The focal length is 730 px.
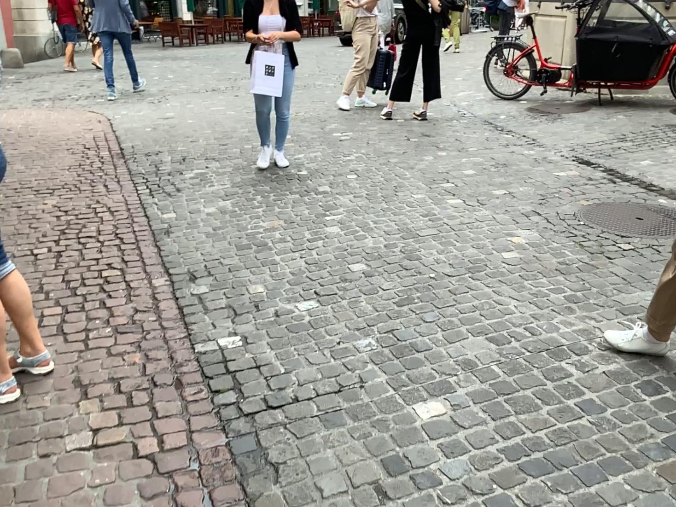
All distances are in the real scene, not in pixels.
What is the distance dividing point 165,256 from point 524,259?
1994 millimetres

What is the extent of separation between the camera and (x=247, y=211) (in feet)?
15.9

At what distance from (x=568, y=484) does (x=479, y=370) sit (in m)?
0.69

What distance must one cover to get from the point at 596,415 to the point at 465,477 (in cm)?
56

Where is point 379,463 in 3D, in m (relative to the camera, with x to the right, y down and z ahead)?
(0.13, 0.67, 2.32)

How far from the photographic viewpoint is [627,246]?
4010 millimetres

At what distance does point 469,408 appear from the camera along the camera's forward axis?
8.40 ft

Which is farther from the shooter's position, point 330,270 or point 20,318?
point 330,270

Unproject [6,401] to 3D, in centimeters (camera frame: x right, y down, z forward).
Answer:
(-120, 54, 267)

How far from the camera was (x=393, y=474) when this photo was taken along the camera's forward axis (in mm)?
2269

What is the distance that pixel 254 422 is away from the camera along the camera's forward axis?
2.59 meters

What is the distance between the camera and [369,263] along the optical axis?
389 cm

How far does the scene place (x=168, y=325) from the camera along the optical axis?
3.35 meters

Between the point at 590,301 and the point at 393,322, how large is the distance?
906mm

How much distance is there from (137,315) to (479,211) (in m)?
2.26

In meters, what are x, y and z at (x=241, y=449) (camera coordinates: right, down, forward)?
(-0.32, 0.66, 2.45)

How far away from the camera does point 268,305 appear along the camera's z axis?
3.49m

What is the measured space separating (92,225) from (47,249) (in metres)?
0.46

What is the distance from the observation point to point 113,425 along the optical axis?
2583 millimetres
